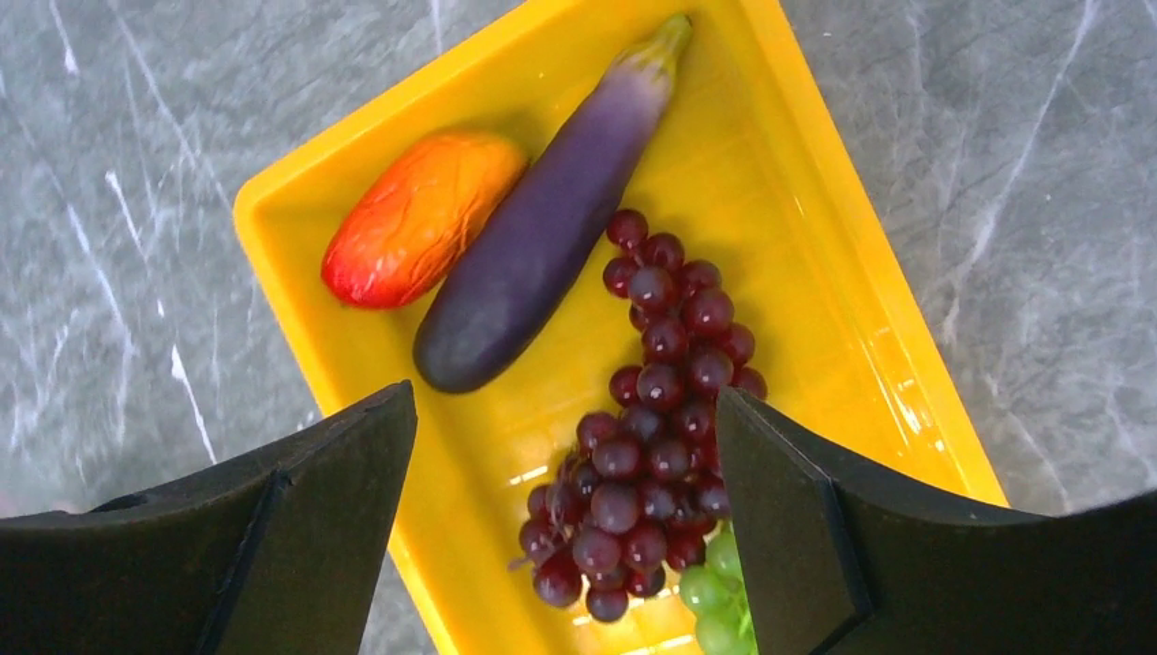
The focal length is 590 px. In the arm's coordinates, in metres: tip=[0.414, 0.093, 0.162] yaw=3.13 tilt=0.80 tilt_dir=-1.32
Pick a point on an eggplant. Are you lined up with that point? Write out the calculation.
Eggplant: at (516, 272)
Where the gripper would land if lowered straight down: (645, 340)
Offset right in the image ≈ -0.056 m
Offset up in the image ≈ 0.029 m
Image right, in the arm's axes = (cos(yaw), sin(yaw)) = (cos(3.13), sin(3.13)) = (-1.000, 0.012)
Image up, in the arm's axes = (-sin(yaw), cos(yaw)) = (-0.012, -1.000)
Move = offset right × image right + offset up × image up = -0.056 × (-1.000, 0.012) + 0.029 × (-0.012, -1.000) = (0.056, -0.030) m
Goal = tip + move = (0.414, 0.093) + (0.056, -0.030) = (0.470, 0.063) m
Distance to move = √(0.056² + (-0.030)²) = 0.064 m
Lined up (within 0.02 m)? 0.064 ≥ 0.02, so no
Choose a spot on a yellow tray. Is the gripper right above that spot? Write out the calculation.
Yellow tray: at (745, 183)
Where the gripper would land if lowered straight down: (645, 340)
Offset right in the image ≈ 0.040 m
Offset up in the image ≈ 0.070 m
Image right, in the arm's axes = (cos(yaw), sin(yaw)) = (cos(3.13), sin(3.13)) = (-1.000, 0.012)
Image up, in the arm's axes = (-sin(yaw), cos(yaw)) = (-0.012, -1.000)
Move = offset right × image right + offset up × image up = 0.040 × (-1.000, 0.012) + 0.070 × (-0.012, -1.000) = (-0.041, -0.070) m
Goal = tip + move = (0.414, 0.093) + (-0.041, -0.070) = (0.373, 0.023) m
Distance to move = √((-0.041)² + (-0.070)²) = 0.081 m
Lined up (within 0.02 m)? 0.081 ≥ 0.02, so no
